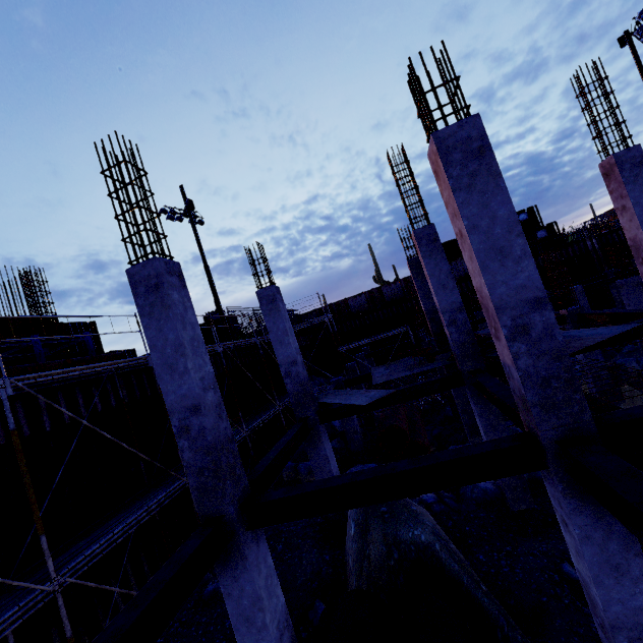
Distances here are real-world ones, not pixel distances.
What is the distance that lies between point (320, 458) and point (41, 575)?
655cm

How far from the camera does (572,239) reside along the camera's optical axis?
1435 inches

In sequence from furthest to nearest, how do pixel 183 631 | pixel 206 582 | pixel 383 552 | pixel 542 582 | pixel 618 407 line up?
pixel 618 407, pixel 206 582, pixel 183 631, pixel 542 582, pixel 383 552

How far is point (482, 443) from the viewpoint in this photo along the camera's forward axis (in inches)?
178

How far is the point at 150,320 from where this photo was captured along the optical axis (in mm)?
5216

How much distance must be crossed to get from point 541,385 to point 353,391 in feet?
25.2

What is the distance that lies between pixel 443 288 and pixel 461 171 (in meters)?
5.14

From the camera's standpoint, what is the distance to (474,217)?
162 inches

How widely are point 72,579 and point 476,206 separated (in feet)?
31.7

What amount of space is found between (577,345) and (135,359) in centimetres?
1212

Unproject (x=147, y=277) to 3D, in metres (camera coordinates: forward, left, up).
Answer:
(5.21, 2.79, 0.71)

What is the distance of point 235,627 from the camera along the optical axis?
4.98 meters

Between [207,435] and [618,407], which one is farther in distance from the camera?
[618,407]

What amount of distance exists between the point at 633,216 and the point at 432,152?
715 cm

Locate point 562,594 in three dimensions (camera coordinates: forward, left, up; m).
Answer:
(6.65, -4.93, -5.60)

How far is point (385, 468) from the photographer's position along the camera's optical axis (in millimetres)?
4731

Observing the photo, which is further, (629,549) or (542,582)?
(542,582)

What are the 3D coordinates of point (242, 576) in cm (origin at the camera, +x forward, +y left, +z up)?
(494, 119, -386)

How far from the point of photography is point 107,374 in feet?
33.8

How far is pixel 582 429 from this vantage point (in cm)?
390

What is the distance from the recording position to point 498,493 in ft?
33.0

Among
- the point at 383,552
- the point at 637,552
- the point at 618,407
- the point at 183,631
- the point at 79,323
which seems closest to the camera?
the point at 637,552

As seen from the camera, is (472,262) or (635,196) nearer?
(472,262)
